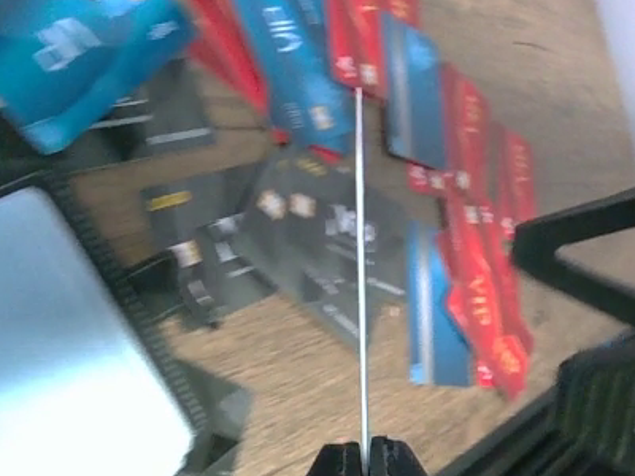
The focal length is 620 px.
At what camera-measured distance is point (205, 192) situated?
23.9 centimetres

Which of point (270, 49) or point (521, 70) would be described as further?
point (521, 70)

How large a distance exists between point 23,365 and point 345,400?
13.8cm

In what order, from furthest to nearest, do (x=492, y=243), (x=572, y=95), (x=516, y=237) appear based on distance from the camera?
(x=572, y=95), (x=492, y=243), (x=516, y=237)

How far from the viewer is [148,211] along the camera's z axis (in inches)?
8.68

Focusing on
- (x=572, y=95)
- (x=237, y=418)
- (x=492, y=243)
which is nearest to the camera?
(x=237, y=418)

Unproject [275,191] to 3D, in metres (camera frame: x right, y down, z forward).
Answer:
(-0.017, -0.020, 0.264)

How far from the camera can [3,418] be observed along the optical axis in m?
0.16

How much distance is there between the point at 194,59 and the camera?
247 mm

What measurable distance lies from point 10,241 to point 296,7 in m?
0.18

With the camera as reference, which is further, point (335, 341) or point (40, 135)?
point (335, 341)

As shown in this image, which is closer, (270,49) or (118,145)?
(118,145)

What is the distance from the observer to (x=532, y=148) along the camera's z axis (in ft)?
1.47

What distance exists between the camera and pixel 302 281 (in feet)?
0.86

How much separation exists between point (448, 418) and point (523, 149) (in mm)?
212

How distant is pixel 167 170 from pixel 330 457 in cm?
16.5

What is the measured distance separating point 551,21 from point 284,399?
43.4 centimetres

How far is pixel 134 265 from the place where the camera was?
212mm

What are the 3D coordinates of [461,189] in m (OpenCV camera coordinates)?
(0.086, -0.029, 0.367)

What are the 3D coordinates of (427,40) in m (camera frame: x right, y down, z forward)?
(0.066, -0.118, 0.370)

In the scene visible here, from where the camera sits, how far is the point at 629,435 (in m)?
0.11

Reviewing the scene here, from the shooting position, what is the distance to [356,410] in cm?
27.1

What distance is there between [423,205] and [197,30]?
0.492 ft
